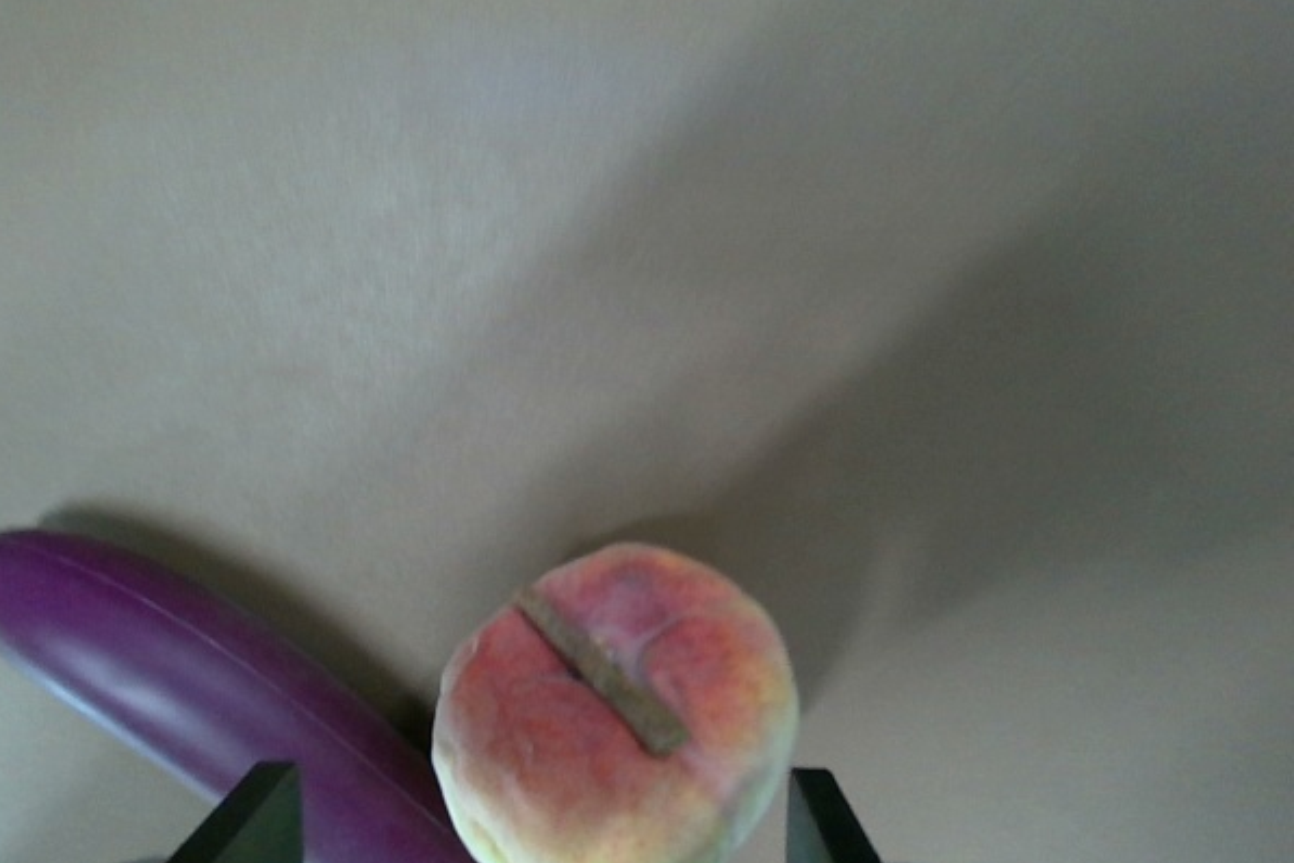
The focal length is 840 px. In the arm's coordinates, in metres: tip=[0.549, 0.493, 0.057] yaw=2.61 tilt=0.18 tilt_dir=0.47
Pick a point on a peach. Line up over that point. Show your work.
Peach: at (597, 831)
Going straight down, the gripper lands at: (550, 788)
Offset right in the image: about 0.011 m
Offset up in the image: about 0.007 m (measured in the arm's xy plane; from this camera angle, the point appears below the landing spot)
Image right, in the arm's axes = (cos(yaw), sin(yaw)) = (cos(2.61), sin(2.61)) = (-0.862, 0.507)
Image up, in the arm's axes = (-sin(yaw), cos(yaw)) = (-0.507, -0.862)
Move = offset right * image right + offset up * image up = 0.011 * (-0.862, 0.507) + 0.007 * (-0.507, -0.862) = (-0.013, 0.000) m
Goal = tip + move = (0.549, 0.493) + (-0.013, 0.000) = (0.536, 0.493) m
Length of the move = sqrt((-0.013)^2 + 0.000^2) = 0.013 m
Lined up already (within 0.02 m)? 0.013 < 0.02, so yes
